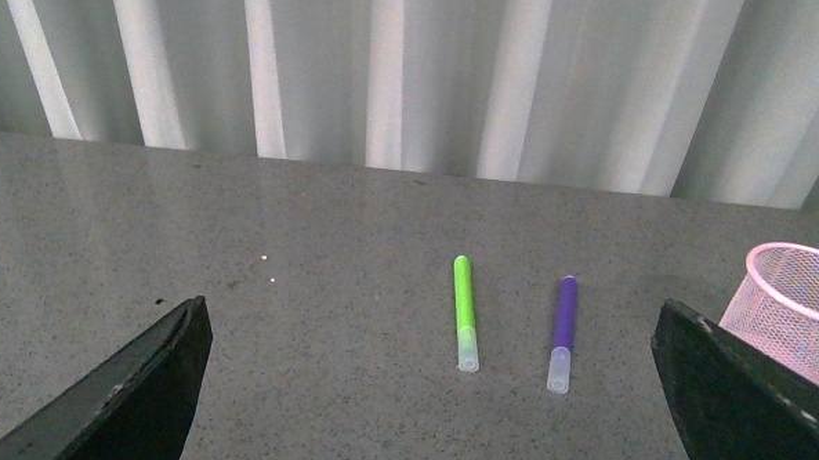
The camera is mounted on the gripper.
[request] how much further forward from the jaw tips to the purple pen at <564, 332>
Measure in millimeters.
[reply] 265
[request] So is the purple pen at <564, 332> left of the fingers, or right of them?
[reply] right
